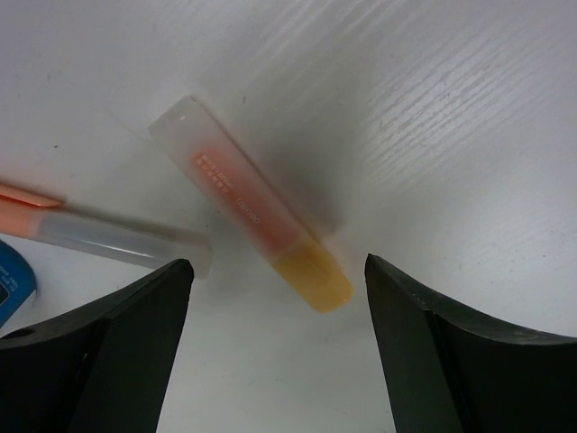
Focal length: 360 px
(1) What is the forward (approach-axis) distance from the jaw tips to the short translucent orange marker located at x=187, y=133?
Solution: around 3.4 cm
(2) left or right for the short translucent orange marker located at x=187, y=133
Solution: left
